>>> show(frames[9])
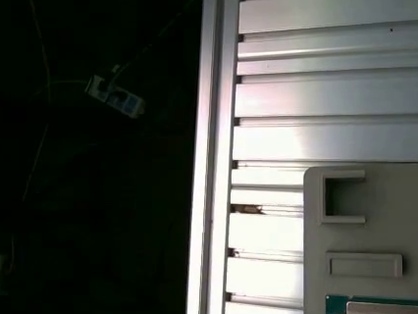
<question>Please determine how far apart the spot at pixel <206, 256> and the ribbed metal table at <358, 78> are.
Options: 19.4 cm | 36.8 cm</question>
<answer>19.4 cm</answer>
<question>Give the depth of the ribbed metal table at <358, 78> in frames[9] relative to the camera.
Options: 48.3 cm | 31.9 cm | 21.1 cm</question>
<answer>31.9 cm</answer>
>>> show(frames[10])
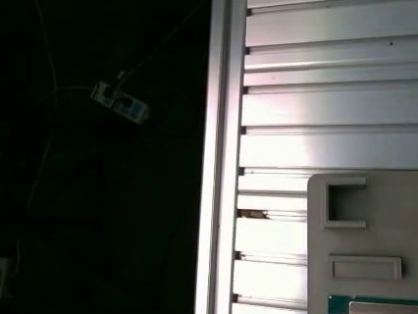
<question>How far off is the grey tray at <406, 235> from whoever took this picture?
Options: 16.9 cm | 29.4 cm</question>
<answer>29.4 cm</answer>
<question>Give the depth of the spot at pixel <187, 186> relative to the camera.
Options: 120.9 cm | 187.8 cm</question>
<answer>120.9 cm</answer>
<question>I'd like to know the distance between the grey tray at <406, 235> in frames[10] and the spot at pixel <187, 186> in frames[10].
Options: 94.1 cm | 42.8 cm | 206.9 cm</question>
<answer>94.1 cm</answer>
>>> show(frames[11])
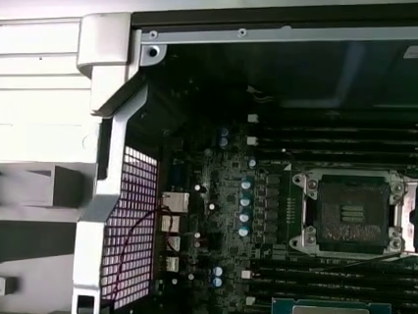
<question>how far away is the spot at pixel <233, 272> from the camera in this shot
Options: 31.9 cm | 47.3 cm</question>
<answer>31.9 cm</answer>
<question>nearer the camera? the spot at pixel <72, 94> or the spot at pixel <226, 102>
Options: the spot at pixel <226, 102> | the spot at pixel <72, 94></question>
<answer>the spot at pixel <226, 102></answer>
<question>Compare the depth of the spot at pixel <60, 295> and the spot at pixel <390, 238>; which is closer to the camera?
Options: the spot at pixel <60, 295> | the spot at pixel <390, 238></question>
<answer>the spot at pixel <390, 238></answer>
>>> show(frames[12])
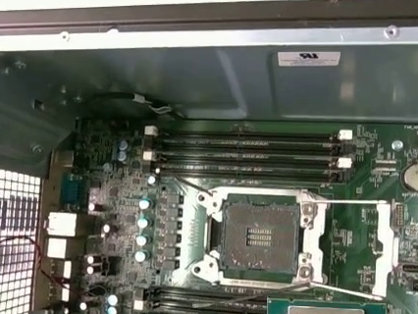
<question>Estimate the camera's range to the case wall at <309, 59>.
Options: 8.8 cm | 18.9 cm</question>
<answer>18.9 cm</answer>
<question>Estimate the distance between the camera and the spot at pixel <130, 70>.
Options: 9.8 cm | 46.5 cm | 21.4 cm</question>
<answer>21.4 cm</answer>
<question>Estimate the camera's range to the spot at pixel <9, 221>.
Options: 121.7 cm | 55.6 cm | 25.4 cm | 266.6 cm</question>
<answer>25.4 cm</answer>
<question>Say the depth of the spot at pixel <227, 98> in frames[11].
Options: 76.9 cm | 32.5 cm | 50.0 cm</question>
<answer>32.5 cm</answer>
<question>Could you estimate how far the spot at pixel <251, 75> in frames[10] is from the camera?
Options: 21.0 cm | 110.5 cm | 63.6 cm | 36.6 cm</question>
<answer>36.6 cm</answer>
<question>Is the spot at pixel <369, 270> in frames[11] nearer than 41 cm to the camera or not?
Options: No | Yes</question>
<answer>Yes</answer>
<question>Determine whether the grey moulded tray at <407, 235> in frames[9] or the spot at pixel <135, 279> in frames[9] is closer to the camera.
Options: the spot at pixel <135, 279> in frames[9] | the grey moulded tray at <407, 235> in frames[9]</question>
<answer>the grey moulded tray at <407, 235> in frames[9]</answer>
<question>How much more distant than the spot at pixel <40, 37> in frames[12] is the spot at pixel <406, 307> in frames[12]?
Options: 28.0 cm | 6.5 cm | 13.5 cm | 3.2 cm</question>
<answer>6.5 cm</answer>
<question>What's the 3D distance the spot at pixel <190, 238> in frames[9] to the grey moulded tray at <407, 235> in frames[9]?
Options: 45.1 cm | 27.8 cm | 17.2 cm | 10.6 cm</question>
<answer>17.2 cm</answer>
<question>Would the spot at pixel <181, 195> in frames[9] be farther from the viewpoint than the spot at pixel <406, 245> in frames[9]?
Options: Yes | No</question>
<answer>Yes</answer>
